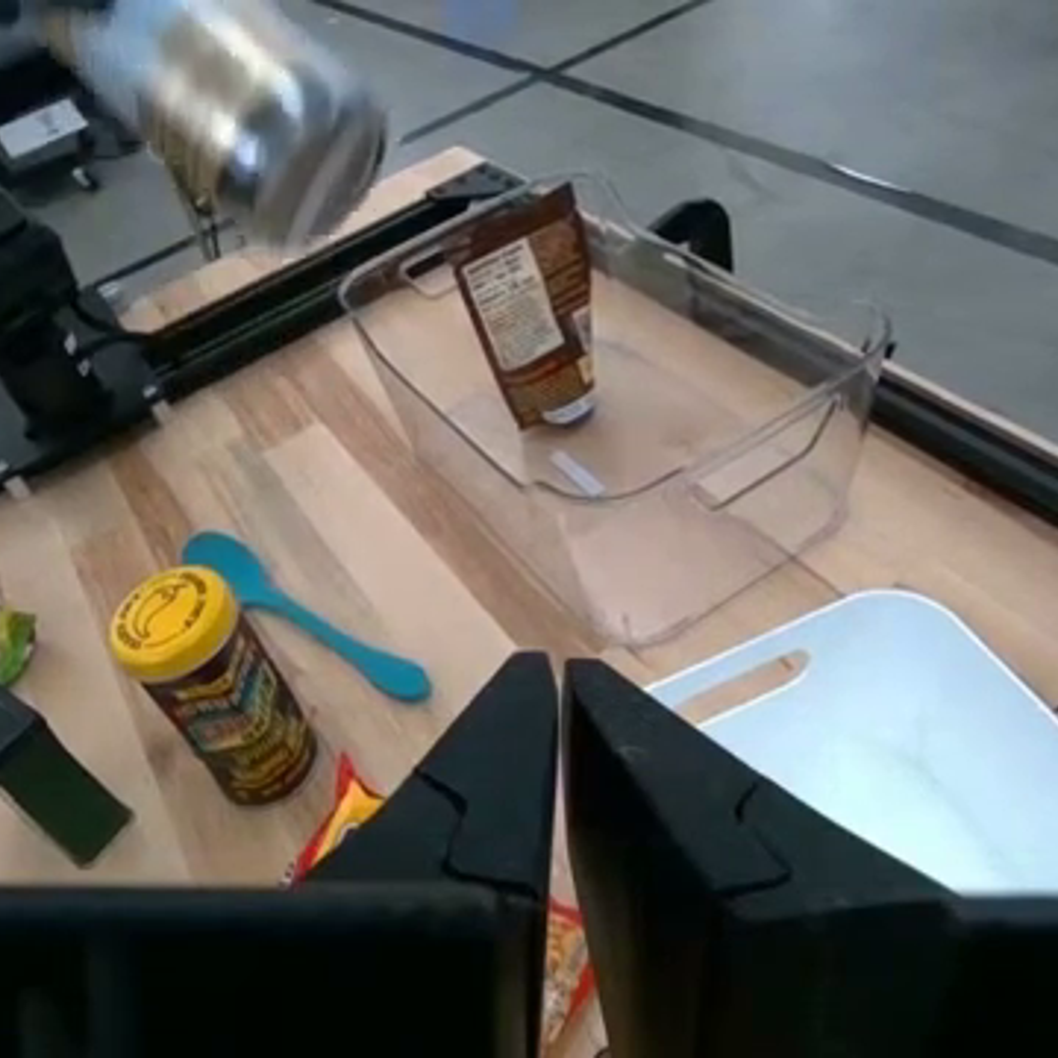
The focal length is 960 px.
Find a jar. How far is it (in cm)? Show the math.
Position in the image: (186, 645)
Edge pixels: (174, 722), (263, 650)
Apparent span = √((263 - 174)² + (722 - 650)²) = 114 px
True span ≈ 4.4 cm
Distance = focal length × true span / apparent span = 960 × 4.4 / 114 = 37.1 cm
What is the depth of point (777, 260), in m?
2.34
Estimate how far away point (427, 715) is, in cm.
44.0
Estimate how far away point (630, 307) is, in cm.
63.5
